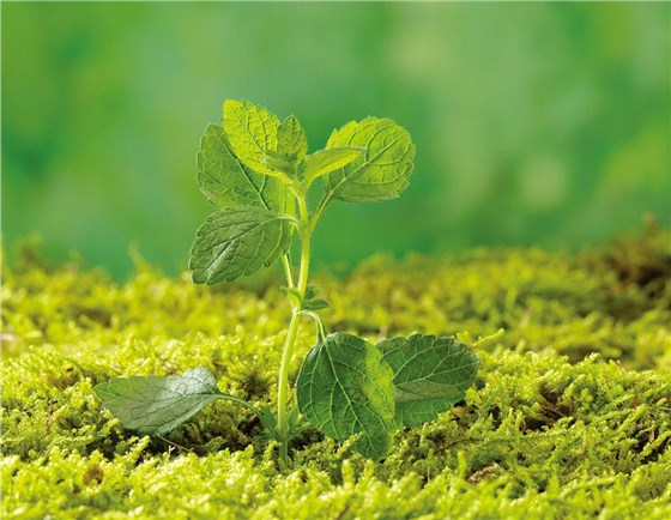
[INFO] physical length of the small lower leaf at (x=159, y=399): 4.0 centimetres
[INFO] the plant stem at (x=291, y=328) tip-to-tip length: 7.5 centimetres
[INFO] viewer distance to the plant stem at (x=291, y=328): 37.7 centimetres
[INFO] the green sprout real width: 10.4 centimetres
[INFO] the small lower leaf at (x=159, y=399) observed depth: 38.3 centimetres
